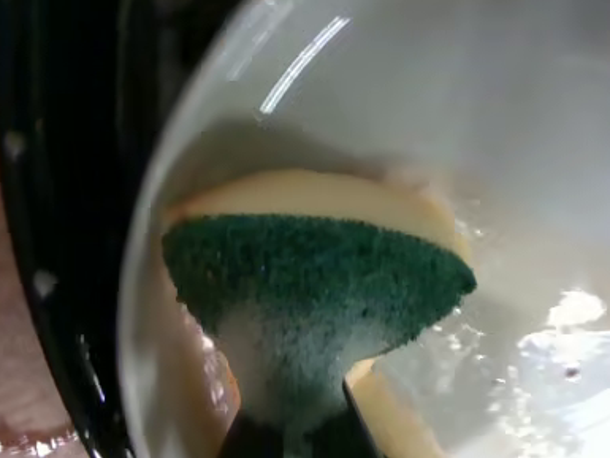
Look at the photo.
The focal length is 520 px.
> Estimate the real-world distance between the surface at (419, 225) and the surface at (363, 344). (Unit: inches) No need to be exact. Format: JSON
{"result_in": 1}
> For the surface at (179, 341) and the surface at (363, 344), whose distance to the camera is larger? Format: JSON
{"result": "surface at (179, 341)"}
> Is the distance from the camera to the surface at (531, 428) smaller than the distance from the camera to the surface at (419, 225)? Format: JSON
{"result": false}
